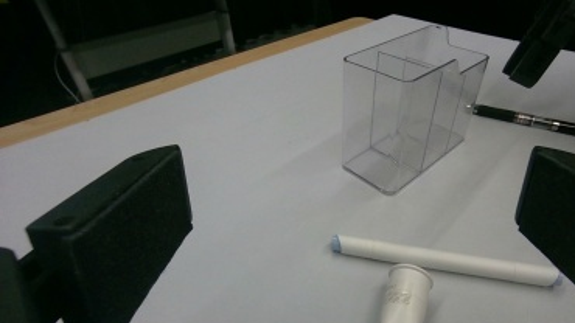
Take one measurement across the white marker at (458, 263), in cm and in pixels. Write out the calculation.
Real span: about 14.7 cm
Endpoints: (331, 245), (558, 278)
Span in the image = sqrt((558 - 331)^2 + (278 - 245)^2) = 229 px
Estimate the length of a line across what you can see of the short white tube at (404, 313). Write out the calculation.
Real span: about 2.4 cm
Endpoints: (381, 309), (425, 318)
Span in the image = sqrt((425 - 381)^2 + (318 - 309)^2) = 45 px
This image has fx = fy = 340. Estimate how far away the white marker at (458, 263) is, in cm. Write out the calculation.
Distance from the camera = focal length * real span / span in the image = 340 * 14.7 / 229 = 21.8 cm
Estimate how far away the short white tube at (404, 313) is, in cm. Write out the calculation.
Distance from the camera = focal length * real span / span in the image = 340 * 2.4 / 45 = 18.1 cm
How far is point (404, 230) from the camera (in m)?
0.25
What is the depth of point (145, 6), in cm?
168.0
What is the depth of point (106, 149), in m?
0.34
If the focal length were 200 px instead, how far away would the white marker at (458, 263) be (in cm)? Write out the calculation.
Distance from the camera = focal length * real span / span in the image = 200 * 14.7 / 229 = 12.8 cm
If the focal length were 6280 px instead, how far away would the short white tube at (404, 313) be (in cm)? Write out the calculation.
Distance from the camera = focal length * real span / span in the image = 6280 * 2.4 / 45 = 334.9 cm
